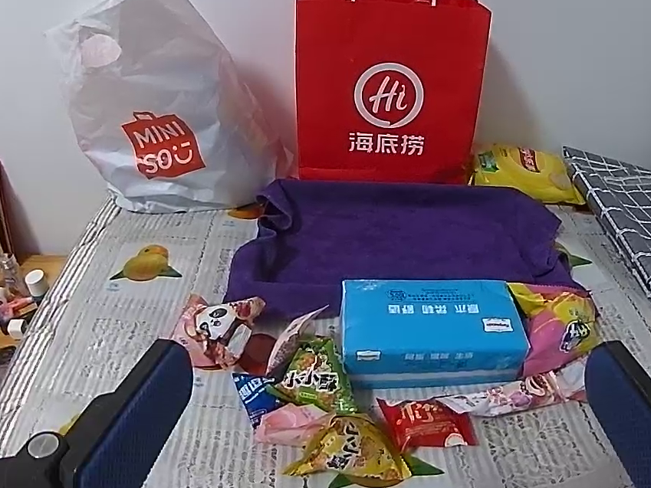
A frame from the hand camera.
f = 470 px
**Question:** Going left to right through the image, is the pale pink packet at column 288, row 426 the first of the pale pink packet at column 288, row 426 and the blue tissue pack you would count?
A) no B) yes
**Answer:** B)

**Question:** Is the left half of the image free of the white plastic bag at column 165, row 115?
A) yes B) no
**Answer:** B)

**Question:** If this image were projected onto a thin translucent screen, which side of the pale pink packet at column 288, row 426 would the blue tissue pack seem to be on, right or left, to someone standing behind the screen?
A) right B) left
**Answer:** B)

